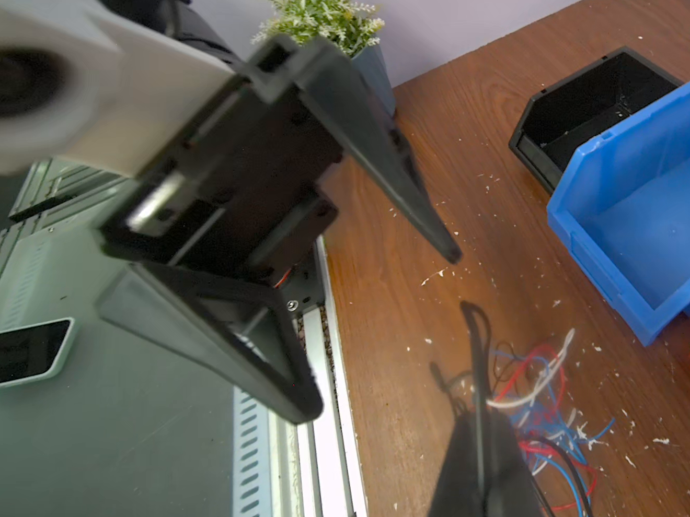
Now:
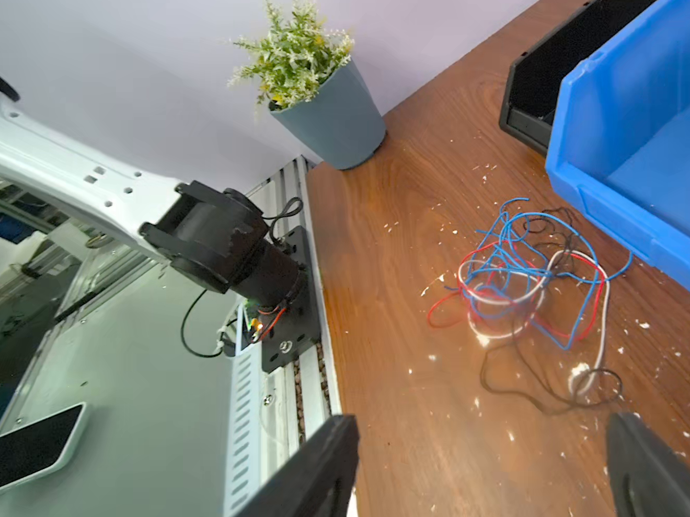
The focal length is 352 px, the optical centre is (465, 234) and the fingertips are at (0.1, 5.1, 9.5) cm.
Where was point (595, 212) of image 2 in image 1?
[579, 255]
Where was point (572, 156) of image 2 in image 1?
[571, 206]
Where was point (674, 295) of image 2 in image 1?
[622, 330]
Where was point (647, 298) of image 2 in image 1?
[603, 328]
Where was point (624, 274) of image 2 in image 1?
[590, 306]
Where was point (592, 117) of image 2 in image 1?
[593, 179]
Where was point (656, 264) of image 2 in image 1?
[615, 308]
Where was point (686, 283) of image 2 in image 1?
[633, 328]
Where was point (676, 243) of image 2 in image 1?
[634, 301]
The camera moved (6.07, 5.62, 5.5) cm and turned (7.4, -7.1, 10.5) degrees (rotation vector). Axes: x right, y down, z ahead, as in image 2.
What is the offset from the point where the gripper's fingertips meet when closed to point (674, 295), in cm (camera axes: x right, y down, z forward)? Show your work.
In image 1: (622, 330)
Lens distortion: small, but non-square pixels can throw off triangulation
Depth ≈ 26.2 cm
Right of the camera ≈ 15.5 cm
Down from the camera ≈ 4.2 cm
Offset = (right, down, depth) - fingertips = (15.5, 4.2, 26.2) - (0.1, 5.1, 9.5) = (15.4, -0.9, 16.7) cm
Would the fingertips close on that exact spot? no
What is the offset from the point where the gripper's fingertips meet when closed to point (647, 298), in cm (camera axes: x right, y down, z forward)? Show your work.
In image 1: (603, 328)
Lens distortion: small, but non-square pixels can throw off triangulation
Depth ≈ 26.8 cm
Right of the camera ≈ 13.8 cm
Down from the camera ≈ 4.5 cm
Offset = (right, down, depth) - fingertips = (13.8, 4.5, 26.8) - (0.1, 5.1, 9.5) = (13.7, -0.6, 17.3) cm
Would the fingertips close on that exact spot? no
